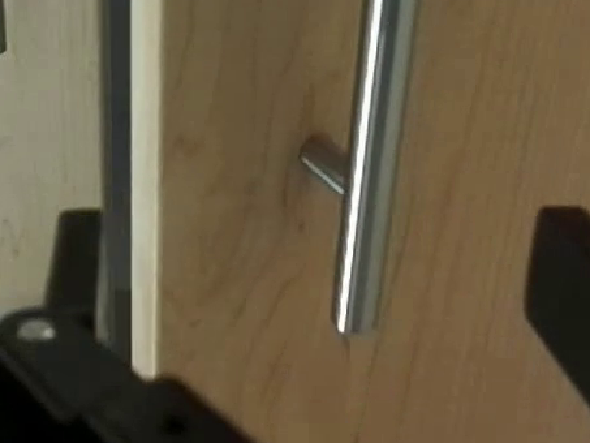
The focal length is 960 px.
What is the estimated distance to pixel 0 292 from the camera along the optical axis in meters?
0.521

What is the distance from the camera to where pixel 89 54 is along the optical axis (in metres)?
0.444

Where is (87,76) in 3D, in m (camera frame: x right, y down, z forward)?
(-0.100, -0.070, 0.450)

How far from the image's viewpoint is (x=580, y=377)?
0.157 meters

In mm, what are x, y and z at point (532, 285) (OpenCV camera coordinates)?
(40, 11, 175)

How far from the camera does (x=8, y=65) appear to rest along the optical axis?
0.447 meters

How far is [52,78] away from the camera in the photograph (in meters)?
0.450

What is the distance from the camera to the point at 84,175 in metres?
0.479

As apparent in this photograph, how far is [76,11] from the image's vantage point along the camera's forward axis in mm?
431

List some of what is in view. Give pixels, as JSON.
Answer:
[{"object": "shiny door handle", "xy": [388, 33]}]

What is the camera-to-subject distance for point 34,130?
1.527ft
